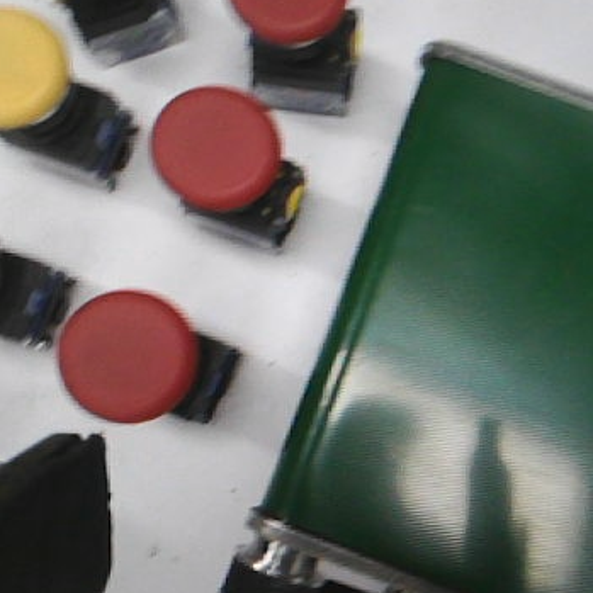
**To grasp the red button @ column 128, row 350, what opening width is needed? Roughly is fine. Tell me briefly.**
About 38 mm, judging by the image.

